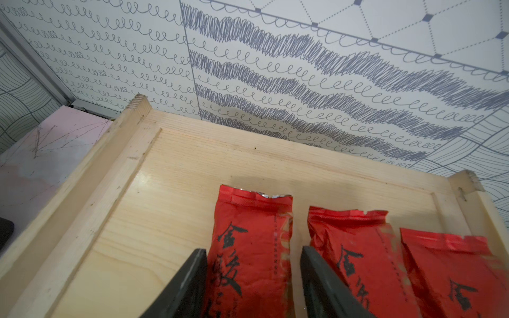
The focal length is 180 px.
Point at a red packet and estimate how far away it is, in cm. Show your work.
Location: (248, 220)
Edges: (209, 251), (290, 251)
Size in the image = 290 − 209 = 81 px
Real size ≈ 4.2 cm
Depth = focal length × real size ÷ size in the image = 180 × 4.2 ÷ 81 = 9.3 cm
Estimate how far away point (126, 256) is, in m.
0.11
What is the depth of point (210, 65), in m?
0.28
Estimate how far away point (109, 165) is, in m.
0.14
